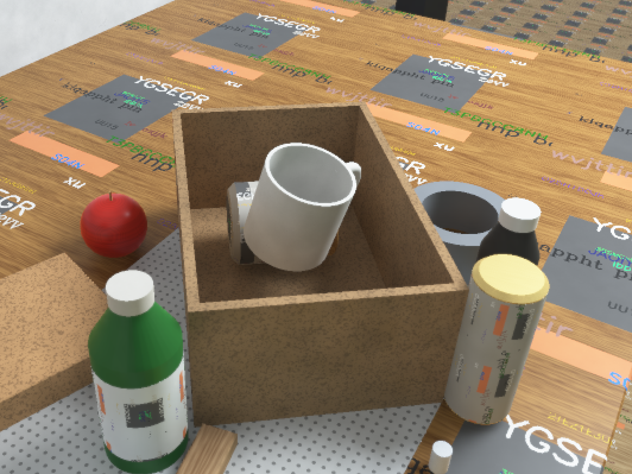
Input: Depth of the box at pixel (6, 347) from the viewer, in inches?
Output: The depth is 22.8 inches.
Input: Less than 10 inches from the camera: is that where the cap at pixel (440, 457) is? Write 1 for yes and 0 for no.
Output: 0
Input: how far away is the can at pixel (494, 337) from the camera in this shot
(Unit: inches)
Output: I'd say 20.9 inches.
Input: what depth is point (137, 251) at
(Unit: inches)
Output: Looks like 29.0 inches.
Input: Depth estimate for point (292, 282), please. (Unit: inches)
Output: Maybe 27.9 inches.
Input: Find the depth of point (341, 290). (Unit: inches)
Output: Maybe 27.7 inches.
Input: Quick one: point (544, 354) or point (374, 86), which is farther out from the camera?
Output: point (374, 86)
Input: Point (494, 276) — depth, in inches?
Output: Approximately 20.7 inches.
